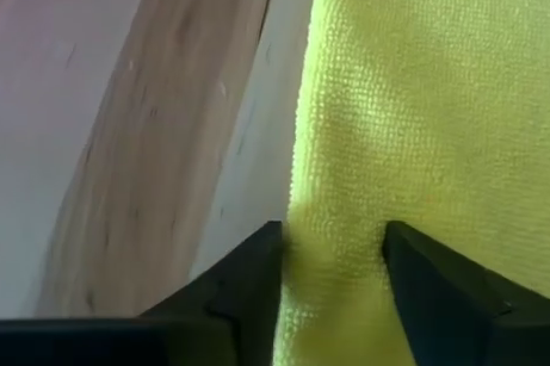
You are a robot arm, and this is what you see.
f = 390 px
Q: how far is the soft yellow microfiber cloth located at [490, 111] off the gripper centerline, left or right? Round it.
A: Maybe 4 cm to the right.
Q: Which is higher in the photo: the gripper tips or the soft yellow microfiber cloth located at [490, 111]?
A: The soft yellow microfiber cloth located at [490, 111] is higher in the photo.
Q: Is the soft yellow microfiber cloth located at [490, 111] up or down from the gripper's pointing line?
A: You'd move up.
